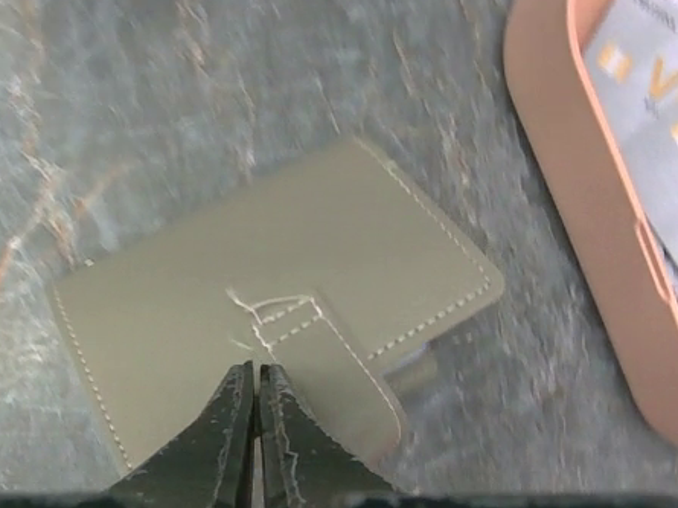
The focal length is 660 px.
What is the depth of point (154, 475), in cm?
8.4
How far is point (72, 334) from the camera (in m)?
0.18
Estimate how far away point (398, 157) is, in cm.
21.5
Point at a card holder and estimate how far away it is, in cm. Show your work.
Location: (322, 270)
Endpoints: (105, 426), (470, 242)
Apparent size = √((470 − 105)² + (426 − 242)²) = 409 px
Real size ≈ 10.2 cm
Distance from the camera = focal length × real size ÷ apparent size = 660 × 10.2 ÷ 409 = 16.5 cm
